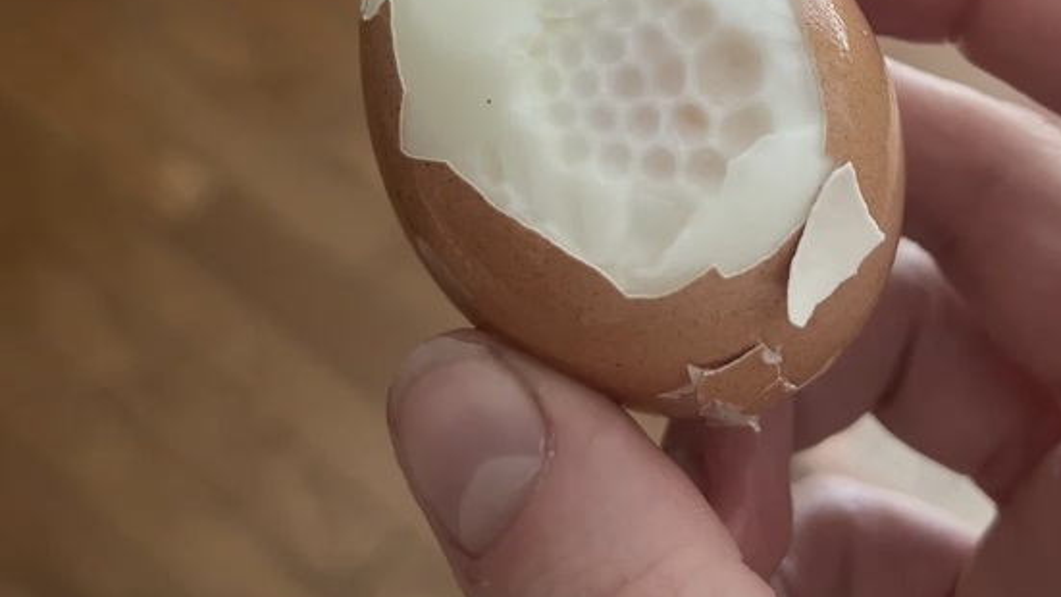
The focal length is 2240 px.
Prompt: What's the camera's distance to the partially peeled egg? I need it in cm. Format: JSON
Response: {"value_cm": 20.0}

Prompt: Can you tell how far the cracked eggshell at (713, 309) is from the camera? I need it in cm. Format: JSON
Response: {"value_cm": 19.7}

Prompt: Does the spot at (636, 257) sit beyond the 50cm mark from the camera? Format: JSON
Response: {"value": false}

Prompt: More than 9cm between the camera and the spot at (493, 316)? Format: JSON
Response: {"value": true}

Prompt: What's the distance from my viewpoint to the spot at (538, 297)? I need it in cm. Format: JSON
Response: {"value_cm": 19.8}

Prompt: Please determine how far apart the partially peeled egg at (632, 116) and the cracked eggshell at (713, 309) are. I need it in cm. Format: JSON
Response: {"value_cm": 1.9}

